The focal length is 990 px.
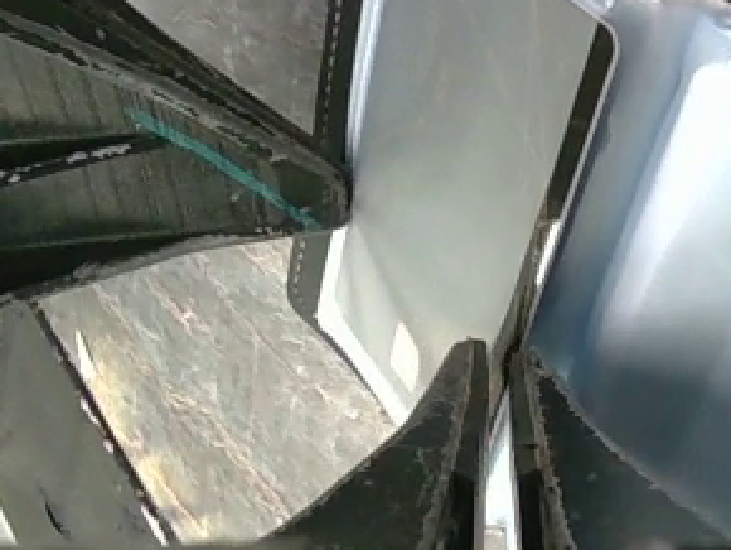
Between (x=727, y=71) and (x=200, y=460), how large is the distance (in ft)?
0.67

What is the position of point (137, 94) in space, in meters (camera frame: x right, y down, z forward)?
(-0.037, -0.030, 0.168)

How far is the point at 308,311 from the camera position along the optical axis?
0.701 ft

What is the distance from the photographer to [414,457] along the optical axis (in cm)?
10.0

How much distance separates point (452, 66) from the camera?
0.503 ft

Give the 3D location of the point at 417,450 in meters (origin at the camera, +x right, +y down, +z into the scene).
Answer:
(0.006, 0.018, 0.102)

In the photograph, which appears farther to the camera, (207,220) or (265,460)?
(265,460)

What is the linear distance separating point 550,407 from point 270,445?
14.3cm

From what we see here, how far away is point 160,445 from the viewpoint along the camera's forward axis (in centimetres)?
30.2

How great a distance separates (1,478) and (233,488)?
0.20 metres

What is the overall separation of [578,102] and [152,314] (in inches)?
7.16

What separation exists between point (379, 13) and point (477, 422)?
83mm

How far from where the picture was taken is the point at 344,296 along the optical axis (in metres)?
0.20

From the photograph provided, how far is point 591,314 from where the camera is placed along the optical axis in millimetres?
140

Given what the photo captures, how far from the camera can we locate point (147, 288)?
0.29 m

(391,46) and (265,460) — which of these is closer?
(391,46)

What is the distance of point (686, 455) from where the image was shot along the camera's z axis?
0.13 meters

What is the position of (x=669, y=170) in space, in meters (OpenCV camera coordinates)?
(0.039, -0.014, 0.124)

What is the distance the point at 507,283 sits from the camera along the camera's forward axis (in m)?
0.15

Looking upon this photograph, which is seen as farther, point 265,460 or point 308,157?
point 265,460
